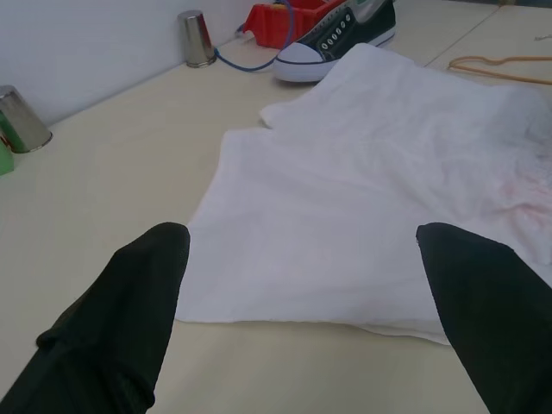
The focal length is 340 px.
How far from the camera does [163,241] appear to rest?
0.084m

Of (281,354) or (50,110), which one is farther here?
(50,110)

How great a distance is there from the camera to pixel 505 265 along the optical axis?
71mm

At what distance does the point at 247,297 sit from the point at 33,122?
40.0 centimetres

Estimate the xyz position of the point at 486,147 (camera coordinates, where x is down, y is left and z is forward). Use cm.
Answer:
(-6.2, -21.3, 34.2)

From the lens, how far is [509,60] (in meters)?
0.502

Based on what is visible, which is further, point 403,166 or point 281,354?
point 403,166

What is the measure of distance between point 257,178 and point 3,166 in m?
0.329

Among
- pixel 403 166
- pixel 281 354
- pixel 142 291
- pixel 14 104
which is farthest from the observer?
pixel 14 104

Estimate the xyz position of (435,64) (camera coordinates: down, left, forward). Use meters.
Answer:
(-0.224, -0.246, 0.521)

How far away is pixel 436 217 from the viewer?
295mm

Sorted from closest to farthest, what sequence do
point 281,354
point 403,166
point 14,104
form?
point 281,354 < point 403,166 < point 14,104

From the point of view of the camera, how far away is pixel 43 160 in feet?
1.445

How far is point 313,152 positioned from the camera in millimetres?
382

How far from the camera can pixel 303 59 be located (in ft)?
1.592

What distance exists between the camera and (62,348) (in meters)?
0.058

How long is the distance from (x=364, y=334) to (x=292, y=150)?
22.0cm

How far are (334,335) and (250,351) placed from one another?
60mm

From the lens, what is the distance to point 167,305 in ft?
0.269

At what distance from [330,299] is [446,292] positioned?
178 millimetres

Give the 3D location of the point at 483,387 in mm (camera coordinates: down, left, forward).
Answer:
(39, -45, 73)

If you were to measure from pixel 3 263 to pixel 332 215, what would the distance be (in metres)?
0.316
